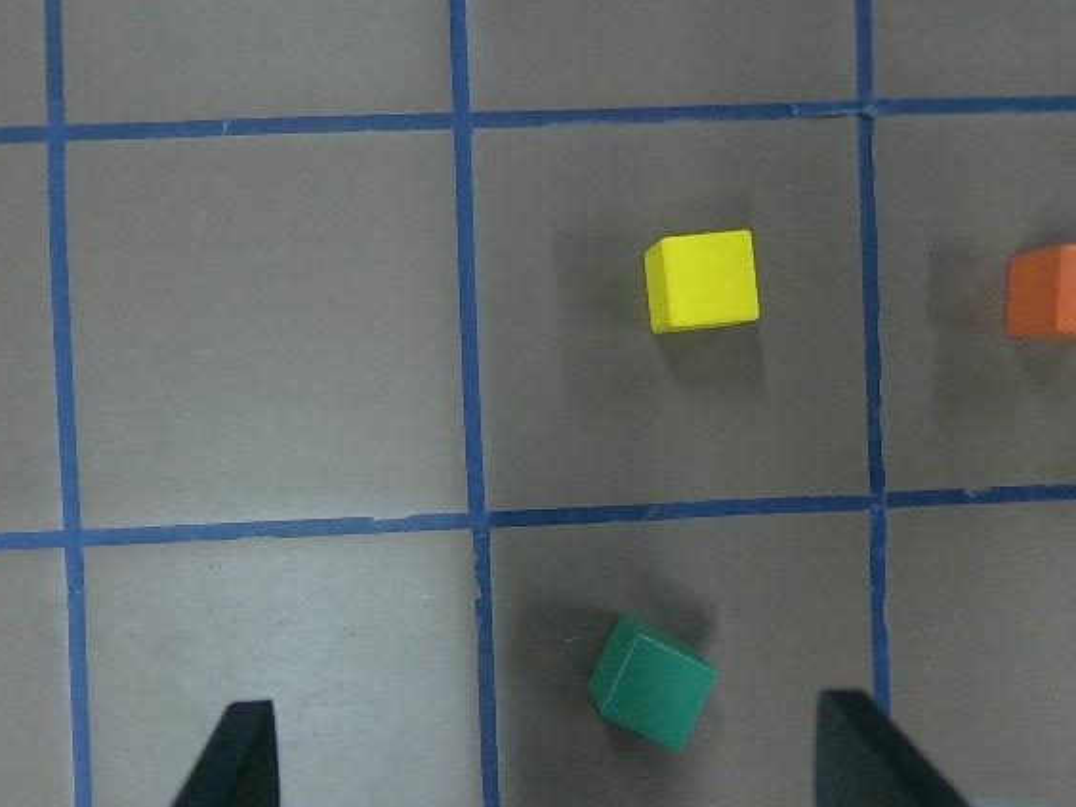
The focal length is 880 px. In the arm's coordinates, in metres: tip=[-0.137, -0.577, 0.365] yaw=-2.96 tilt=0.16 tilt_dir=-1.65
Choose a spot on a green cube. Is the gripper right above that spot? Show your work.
Green cube: pixel (649, 685)
Going straight down, the gripper lands at: (472, 523)
Gap right in the picture: about 0.092 m
Gap up in the picture: about -0.086 m
Picture right, in the arm's axes = (cos(yaw), sin(yaw)) = (cos(-2.96), sin(-2.96)) = (-0.984, -0.181)
Picture up, in the arm's axes = (-sin(yaw), cos(yaw)) = (0.181, -0.984)
Move = gap right * picture right + gap up * picture up = 0.092 * (-0.984, -0.181) + (-0.086) * (0.181, -0.984) = (-0.106, 0.068) m
Goal = tip + move = (-0.137, -0.577) + (-0.106, 0.068) = (-0.243, -0.509) m
Distance to move = sqrt((-0.106)^2 + 0.068^2) = 0.126 m
Lined up (within 0.02 m)? 0.126 >= 0.02, so no
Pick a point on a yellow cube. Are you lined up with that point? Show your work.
Yellow cube: pixel (701, 275)
Going straight down, the gripper lands at: (472, 523)
Gap right in the picture: about 0.125 m
Gap up in the picture: about 0.136 m
Picture right, in the arm's axes = (cos(yaw), sin(yaw)) = (cos(-2.96), sin(-2.96)) = (-0.984, -0.181)
Picture up, in the arm's axes = (-sin(yaw), cos(yaw)) = (0.181, -0.984)
Move = gap right * picture right + gap up * picture up = 0.125 * (-0.984, -0.181) + 0.136 * (0.181, -0.984) = (-0.098, -0.156) m
Goal = tip + move = (-0.137, -0.577) + (-0.098, -0.156) = (-0.235, -0.733) m
Distance to move = sqrt((-0.098)^2 + (-0.156)^2) = 0.184 m
Lined up (within 0.02 m)? 0.184 >= 0.02, so no
